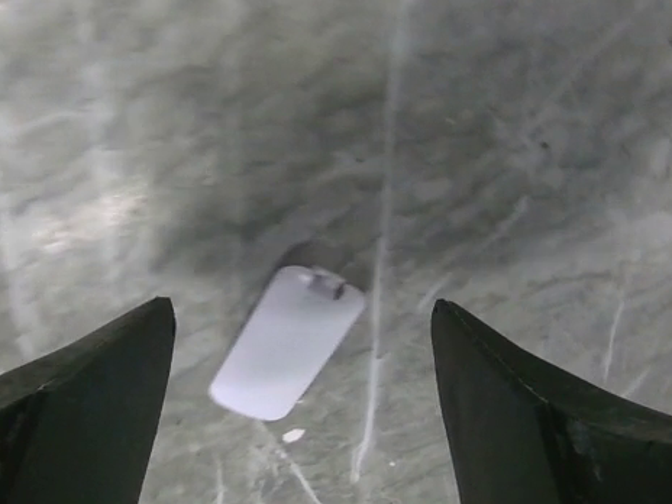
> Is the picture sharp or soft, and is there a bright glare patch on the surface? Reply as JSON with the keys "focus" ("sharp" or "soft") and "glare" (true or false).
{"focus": "soft", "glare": true}
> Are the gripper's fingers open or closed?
Open
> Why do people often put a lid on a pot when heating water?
A lid keeps heat and steam in, so the water boils faster.
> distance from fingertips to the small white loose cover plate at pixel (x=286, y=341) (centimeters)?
around 2.3 cm
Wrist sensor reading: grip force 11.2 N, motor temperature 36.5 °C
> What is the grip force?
11.2 N
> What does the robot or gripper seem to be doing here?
It seems to be lining up to pick up the small white piece, or to have just put it down.
